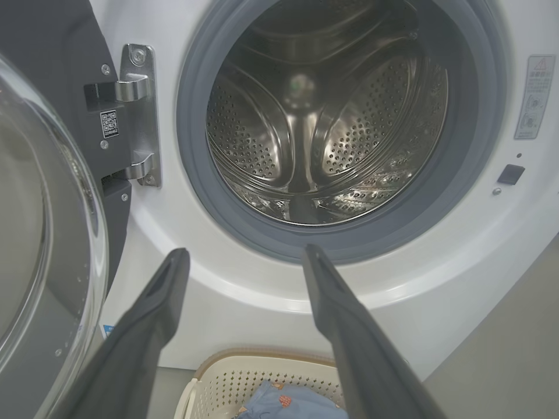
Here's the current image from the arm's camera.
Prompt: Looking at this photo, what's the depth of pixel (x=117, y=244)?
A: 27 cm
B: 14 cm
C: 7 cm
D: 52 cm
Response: A: 27 cm

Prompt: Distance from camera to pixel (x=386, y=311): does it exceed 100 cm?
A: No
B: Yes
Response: A: No

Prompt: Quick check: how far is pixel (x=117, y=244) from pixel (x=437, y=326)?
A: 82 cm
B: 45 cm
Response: B: 45 cm

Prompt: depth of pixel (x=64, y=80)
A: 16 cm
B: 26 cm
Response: A: 16 cm

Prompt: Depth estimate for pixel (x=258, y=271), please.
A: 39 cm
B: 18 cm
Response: A: 39 cm

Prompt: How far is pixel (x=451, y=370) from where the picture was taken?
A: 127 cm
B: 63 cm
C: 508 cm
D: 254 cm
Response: B: 63 cm

